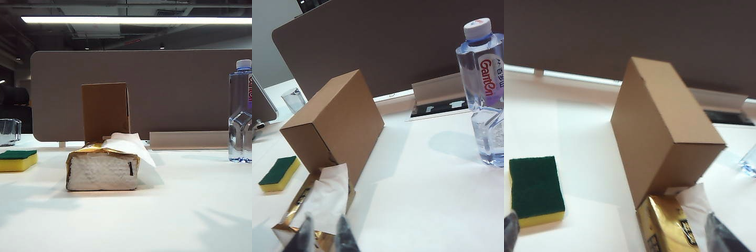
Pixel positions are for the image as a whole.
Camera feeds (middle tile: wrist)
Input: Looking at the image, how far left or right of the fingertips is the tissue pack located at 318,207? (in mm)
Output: left: 49 millimetres
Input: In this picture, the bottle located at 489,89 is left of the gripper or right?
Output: right
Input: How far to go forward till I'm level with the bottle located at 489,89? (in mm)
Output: 247 millimetres
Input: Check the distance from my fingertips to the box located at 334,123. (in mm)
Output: 379 millimetres
